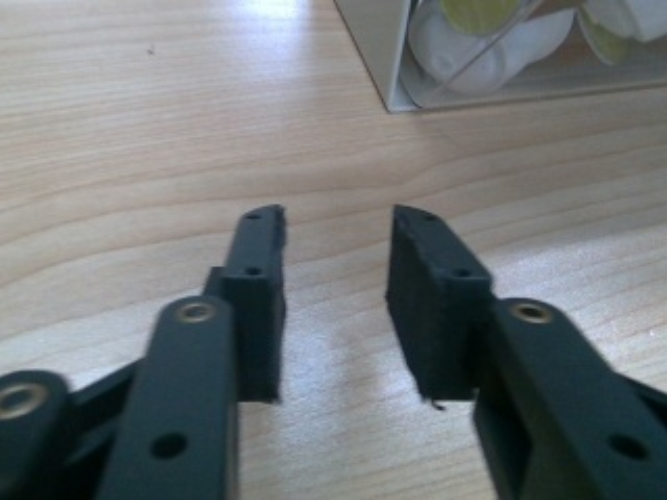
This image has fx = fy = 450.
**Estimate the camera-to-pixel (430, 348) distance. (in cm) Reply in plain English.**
From the viewpoint of this photo, pixel (430, 348) is 8.1 cm away.

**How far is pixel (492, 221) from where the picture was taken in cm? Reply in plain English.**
Along the camera's viewing axis, pixel (492, 221) is 15.7 cm out.

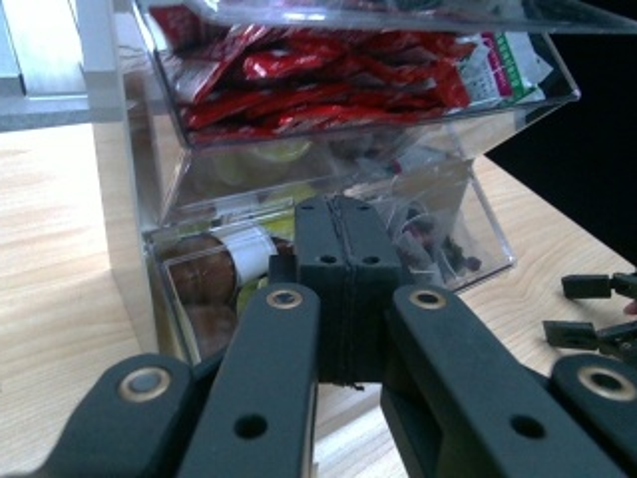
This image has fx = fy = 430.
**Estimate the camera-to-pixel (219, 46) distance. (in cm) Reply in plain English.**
From the viewpoint of this photo, pixel (219, 46) is 13.1 cm away.

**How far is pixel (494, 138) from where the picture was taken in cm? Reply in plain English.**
Along the camera's viewing axis, pixel (494, 138) is 30.2 cm out.

